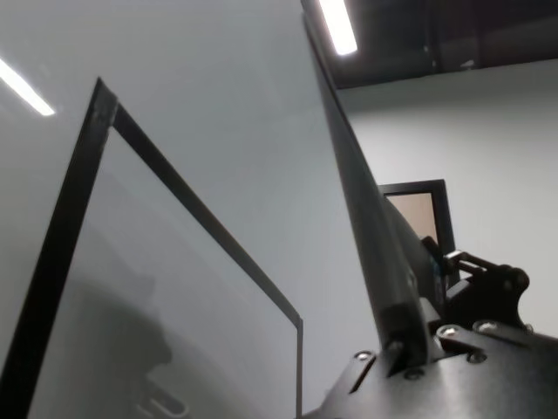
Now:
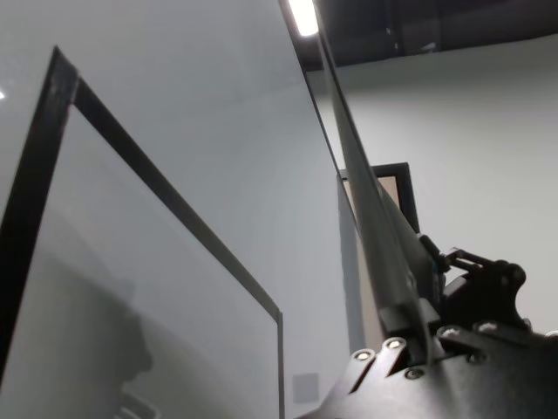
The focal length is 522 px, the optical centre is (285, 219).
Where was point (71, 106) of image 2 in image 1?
[111, 128]
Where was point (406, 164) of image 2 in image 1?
[443, 181]
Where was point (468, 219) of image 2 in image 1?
[505, 237]
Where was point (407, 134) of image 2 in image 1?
[444, 151]
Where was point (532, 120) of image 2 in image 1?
out of view
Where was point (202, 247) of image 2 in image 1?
[225, 254]
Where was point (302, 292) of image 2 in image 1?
[326, 303]
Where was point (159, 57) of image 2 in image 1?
[191, 83]
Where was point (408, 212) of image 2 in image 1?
[443, 227]
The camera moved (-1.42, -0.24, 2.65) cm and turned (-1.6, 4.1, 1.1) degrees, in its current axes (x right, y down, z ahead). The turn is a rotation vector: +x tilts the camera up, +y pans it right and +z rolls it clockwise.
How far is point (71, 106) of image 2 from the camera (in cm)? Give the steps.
In image 1: (111, 128)
Lens distortion: small
With the camera's turn undone = (111, 128) rotated by (1.6, -4.1, -1.1) degrees = (65, 114)
Disparity in y = 114 - 106 = 8 px, too small to triangulate
Estimated depth ≈ 21.1 cm
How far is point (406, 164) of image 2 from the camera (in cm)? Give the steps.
In image 1: (443, 181)
Lens distortion: small
With the camera's turn undone = (443, 181) rotated by (1.6, -4.1, -1.1) degrees = (402, 165)
Disparity in x = 402 - 406 = -4 px, too small to triangulate
Estimated depth ≈ 196.7 cm
